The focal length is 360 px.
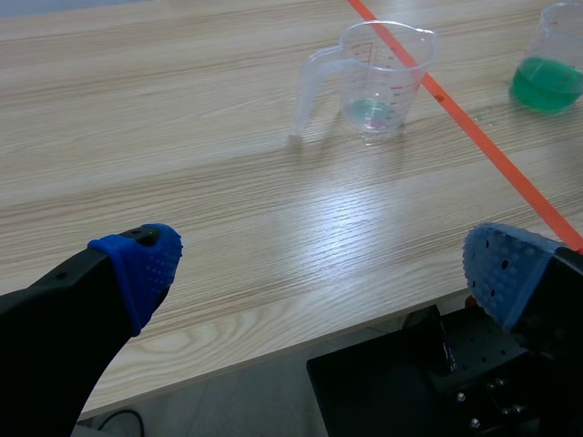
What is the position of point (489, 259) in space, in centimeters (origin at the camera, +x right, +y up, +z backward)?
(5.4, -0.9, -9.9)

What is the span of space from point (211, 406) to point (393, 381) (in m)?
0.563

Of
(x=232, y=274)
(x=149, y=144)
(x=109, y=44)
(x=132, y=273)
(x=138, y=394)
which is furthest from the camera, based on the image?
(x=109, y=44)

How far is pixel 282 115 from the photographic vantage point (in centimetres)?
41.1

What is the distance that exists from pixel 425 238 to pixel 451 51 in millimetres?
329

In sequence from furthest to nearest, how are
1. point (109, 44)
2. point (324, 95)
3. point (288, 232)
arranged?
1. point (109, 44)
2. point (324, 95)
3. point (288, 232)

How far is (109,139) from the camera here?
15.08 inches

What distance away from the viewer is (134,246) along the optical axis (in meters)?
0.090

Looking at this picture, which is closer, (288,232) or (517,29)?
(288,232)

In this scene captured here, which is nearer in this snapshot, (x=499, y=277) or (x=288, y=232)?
(x=499, y=277)

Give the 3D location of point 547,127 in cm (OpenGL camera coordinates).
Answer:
(29.0, 11.2, -40.6)

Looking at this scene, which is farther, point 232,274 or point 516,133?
point 516,133

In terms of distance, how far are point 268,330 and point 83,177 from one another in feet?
0.794

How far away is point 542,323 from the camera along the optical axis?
0.271 feet

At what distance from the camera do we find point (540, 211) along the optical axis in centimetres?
33.7

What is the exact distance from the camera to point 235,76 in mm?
454

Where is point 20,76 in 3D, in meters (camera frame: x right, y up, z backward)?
(-0.344, 0.188, -0.445)

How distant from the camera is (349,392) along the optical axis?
1.496 ft

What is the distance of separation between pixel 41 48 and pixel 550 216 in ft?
2.121

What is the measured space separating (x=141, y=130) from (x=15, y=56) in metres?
0.245

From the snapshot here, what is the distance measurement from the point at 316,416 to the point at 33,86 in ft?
2.740

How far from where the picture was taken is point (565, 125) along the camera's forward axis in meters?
0.409

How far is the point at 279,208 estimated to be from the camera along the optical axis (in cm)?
33.5
